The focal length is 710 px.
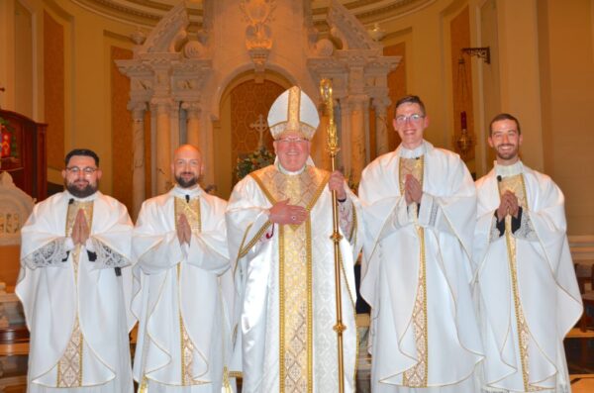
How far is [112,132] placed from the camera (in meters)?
15.8

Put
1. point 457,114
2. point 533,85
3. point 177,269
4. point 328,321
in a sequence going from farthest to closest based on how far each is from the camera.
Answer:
1. point 457,114
2. point 533,85
3. point 177,269
4. point 328,321

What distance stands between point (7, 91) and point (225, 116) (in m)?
4.12

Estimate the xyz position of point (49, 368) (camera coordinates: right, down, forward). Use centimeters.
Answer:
(-195, 135, 558)

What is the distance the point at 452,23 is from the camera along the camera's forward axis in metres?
14.8

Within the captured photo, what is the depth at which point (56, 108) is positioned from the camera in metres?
14.8

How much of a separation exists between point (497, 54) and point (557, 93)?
1.41m

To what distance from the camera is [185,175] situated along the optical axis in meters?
6.18

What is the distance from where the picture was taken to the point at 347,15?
1252 cm

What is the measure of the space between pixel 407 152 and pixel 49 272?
3.07m

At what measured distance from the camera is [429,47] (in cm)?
1548

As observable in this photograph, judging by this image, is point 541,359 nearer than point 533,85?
Yes

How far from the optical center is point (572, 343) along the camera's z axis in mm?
9008

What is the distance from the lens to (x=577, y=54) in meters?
11.7

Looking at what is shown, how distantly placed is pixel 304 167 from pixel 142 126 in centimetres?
792

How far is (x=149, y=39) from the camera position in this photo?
12.4 metres

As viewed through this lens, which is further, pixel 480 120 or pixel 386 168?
pixel 480 120

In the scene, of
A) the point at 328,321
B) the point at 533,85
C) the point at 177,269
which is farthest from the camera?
the point at 533,85

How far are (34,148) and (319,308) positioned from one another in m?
9.13

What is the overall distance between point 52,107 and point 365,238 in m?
11.0

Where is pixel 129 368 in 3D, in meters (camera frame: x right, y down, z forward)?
(-1.43, 1.47, 6.04)

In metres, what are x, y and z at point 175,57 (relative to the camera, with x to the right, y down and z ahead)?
(-2.09, -2.39, 12.21)

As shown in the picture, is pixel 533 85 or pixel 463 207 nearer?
pixel 463 207
